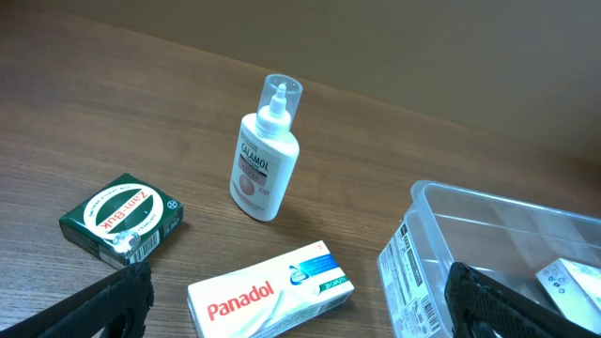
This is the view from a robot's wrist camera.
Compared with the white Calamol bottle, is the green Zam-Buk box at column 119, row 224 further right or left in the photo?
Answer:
left
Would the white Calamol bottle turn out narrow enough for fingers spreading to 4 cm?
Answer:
no
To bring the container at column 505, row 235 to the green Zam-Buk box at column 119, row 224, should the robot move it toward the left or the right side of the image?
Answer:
left
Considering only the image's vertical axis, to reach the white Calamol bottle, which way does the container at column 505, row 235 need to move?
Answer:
up
